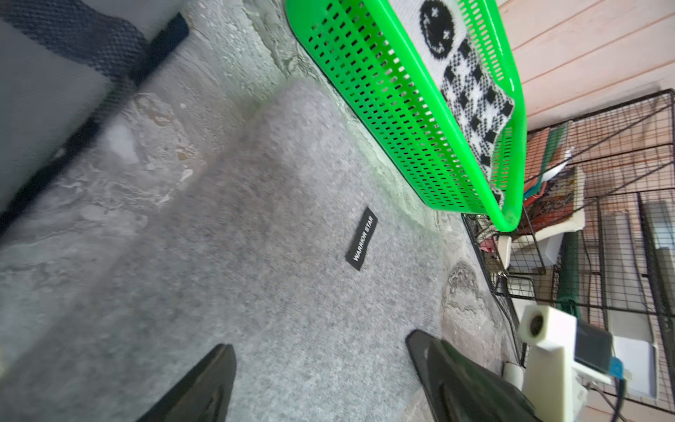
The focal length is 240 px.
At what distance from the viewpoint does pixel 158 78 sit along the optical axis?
0.151 metres

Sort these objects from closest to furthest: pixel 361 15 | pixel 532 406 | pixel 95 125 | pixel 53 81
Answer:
pixel 53 81, pixel 95 125, pixel 361 15, pixel 532 406

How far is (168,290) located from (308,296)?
0.102 metres

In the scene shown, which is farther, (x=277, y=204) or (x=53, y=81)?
(x=277, y=204)

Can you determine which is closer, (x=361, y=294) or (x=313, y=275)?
(x=313, y=275)

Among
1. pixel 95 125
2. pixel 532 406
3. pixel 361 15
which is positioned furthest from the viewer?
pixel 532 406

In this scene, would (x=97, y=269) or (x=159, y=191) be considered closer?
(x=97, y=269)

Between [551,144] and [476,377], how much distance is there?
0.541 m

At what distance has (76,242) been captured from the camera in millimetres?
122

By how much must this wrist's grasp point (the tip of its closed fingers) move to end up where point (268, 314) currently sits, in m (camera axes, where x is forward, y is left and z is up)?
(0.086, 0.049, -0.021)

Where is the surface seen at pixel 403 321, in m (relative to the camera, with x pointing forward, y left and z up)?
(0.280, -0.084, -0.119)

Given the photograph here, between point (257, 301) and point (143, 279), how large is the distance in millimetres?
71

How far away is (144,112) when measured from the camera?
0.145m

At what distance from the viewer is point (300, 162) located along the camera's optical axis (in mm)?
212

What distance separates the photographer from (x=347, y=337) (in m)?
0.226

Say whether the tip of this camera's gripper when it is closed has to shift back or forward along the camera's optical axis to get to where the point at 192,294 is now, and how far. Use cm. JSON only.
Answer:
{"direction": "forward", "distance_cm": 5.6}

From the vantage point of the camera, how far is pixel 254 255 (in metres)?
0.179

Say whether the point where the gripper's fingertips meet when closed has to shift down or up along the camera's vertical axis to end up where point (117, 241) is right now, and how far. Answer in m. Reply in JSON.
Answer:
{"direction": "up", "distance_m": 0.036}

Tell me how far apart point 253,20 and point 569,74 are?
1.830ft

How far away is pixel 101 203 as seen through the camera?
129mm

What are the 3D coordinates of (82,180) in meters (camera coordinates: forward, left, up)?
(0.126, 0.133, 0.017)

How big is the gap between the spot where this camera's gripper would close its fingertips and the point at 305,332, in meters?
0.115

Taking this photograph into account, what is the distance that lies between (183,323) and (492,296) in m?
0.512

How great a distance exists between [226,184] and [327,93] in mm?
137

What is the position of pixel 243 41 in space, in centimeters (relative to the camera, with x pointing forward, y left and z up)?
(19.0, 7.2, 13.0)

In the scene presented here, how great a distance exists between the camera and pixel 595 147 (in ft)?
1.572

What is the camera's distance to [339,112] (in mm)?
248
